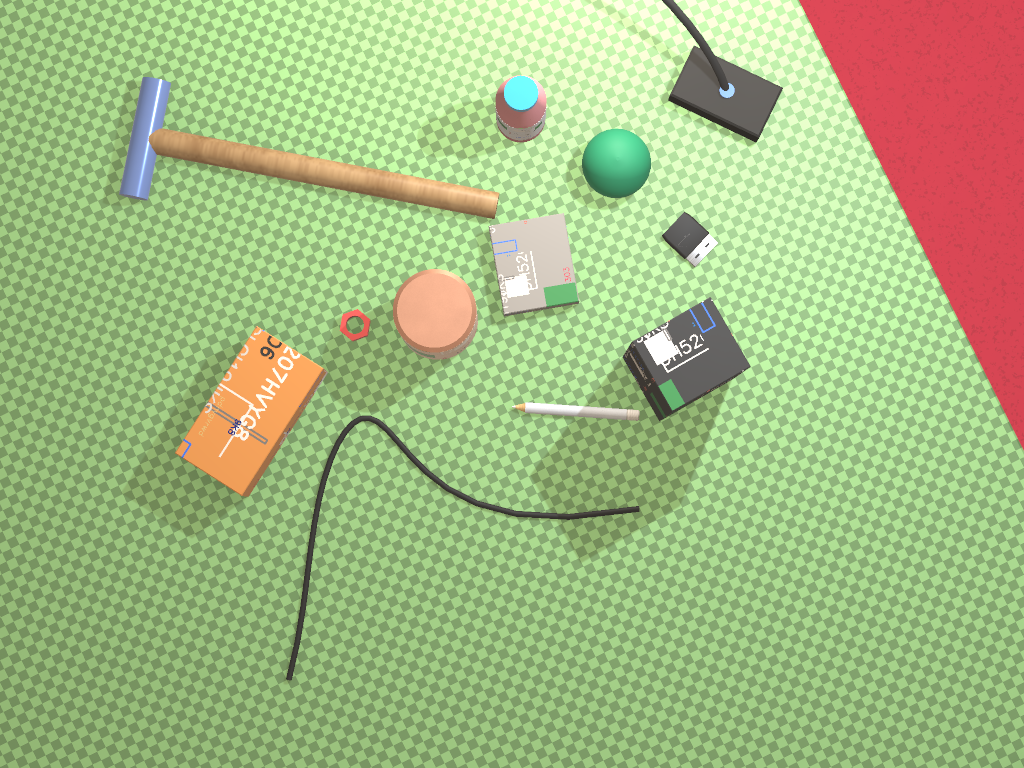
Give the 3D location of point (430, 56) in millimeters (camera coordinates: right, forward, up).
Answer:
(-75, 2537, 303)

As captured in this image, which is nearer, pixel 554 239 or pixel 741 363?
pixel 741 363

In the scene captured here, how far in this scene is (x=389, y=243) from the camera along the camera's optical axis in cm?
252.8

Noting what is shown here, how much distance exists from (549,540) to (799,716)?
0.279m

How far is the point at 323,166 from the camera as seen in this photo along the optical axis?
250.7 centimetres

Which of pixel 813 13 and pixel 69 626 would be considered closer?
pixel 69 626

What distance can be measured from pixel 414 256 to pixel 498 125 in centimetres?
14.3

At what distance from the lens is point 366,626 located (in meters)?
2.509

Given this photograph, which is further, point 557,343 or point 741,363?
point 557,343

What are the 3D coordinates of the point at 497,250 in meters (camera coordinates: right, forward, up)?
(-0.013, 2.502, 0.122)

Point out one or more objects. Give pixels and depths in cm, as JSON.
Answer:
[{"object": "plug", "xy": [689, 239], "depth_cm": 251.8}, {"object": "box", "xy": [251, 412], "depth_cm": 245.6}]

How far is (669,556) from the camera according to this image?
251.2cm

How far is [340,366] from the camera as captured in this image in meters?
2.522

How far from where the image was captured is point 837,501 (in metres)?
2.515

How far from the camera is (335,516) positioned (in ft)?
8.250

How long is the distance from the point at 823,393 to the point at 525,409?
0.901 feet

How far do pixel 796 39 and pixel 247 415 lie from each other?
0.615 m

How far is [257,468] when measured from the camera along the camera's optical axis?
245.3 cm
